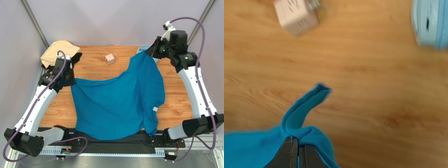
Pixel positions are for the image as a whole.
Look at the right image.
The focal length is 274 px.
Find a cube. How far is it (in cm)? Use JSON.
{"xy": [297, 13], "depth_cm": 47.9}
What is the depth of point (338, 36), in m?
0.501
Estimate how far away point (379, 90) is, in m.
0.458
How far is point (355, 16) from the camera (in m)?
0.490
